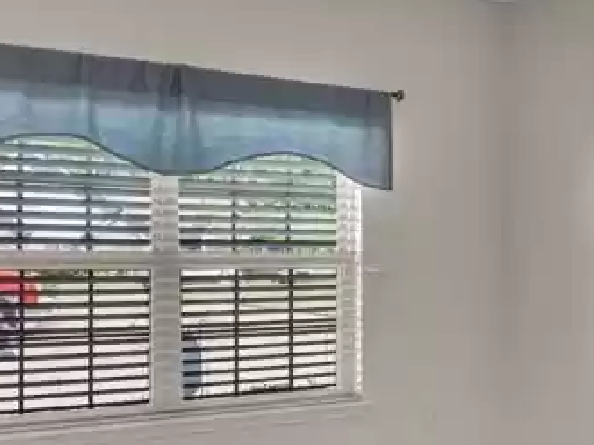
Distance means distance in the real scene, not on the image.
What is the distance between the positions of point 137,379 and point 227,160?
3.34ft

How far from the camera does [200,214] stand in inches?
163

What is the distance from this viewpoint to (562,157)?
4.49 metres

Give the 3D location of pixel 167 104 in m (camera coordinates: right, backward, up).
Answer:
(-0.54, -3.96, 0.49)

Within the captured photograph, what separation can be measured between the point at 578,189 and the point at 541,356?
0.88 metres

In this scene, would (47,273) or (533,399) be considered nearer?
(47,273)

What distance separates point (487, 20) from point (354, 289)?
161 cm

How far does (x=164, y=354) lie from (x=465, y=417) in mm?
1651

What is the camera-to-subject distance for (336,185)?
14.7 ft

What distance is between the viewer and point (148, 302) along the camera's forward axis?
158 inches

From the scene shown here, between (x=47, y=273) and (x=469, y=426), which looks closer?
(x=47, y=273)

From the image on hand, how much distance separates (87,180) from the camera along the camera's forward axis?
3.89 metres

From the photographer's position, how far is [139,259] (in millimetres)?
3976

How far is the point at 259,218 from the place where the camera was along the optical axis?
4.27 meters

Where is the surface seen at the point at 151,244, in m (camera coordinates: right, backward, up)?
(-0.62, -4.02, -0.10)

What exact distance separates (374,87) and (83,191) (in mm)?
1477

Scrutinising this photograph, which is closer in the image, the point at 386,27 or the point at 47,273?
the point at 47,273

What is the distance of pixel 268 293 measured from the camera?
4305 mm

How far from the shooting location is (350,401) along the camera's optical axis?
14.4 feet

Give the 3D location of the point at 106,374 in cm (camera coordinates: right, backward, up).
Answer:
(-79, -393, -64)

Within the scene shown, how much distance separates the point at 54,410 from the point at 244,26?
185 centimetres
